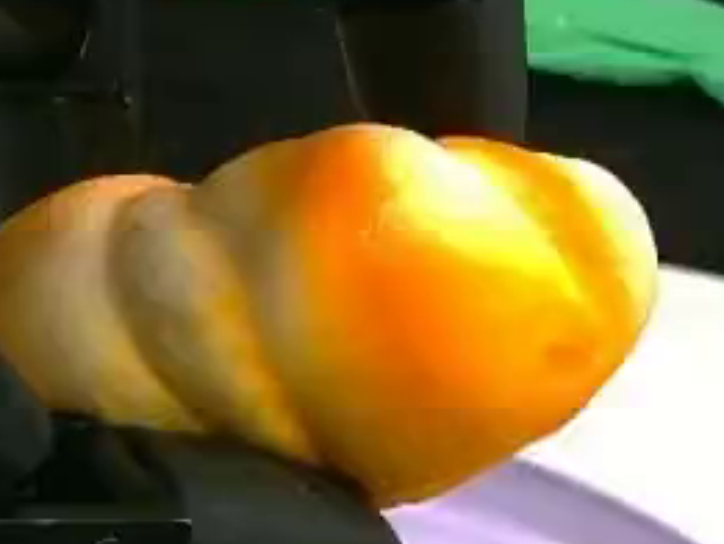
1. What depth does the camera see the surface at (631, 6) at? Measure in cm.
Maybe 65.1 centimeters.
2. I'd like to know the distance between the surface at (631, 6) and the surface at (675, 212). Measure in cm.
Approximately 17.1 centimeters.
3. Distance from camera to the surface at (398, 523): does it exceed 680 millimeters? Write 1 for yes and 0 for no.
0
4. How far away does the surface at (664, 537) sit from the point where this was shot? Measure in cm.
It's about 27.6 centimeters away.
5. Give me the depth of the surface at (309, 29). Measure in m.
It's 0.499 meters away.
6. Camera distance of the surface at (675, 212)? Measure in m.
I'd estimate 0.541 meters.
